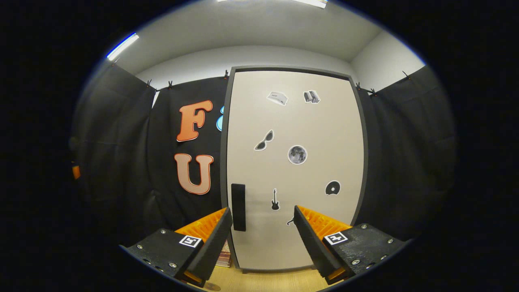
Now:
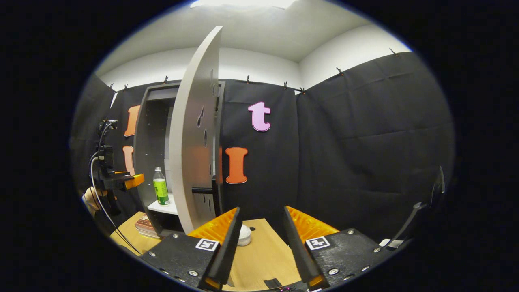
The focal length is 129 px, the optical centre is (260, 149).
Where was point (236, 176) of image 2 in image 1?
hidden
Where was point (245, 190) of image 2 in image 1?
hidden
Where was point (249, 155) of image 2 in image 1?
hidden
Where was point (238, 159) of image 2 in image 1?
hidden
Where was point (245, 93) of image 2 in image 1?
hidden
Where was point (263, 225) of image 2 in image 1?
hidden
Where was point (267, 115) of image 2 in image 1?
hidden
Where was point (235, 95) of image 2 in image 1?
hidden
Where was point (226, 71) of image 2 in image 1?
hidden
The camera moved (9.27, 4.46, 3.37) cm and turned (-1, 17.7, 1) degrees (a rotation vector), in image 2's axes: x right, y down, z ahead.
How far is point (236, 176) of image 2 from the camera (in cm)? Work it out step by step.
Match in image 1: hidden, so can't triangulate
Depth by eye ≈ 41.4 cm
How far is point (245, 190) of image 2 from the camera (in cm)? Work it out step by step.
Match in image 1: hidden, so can't triangulate
Depth by eye ≈ 42.5 cm
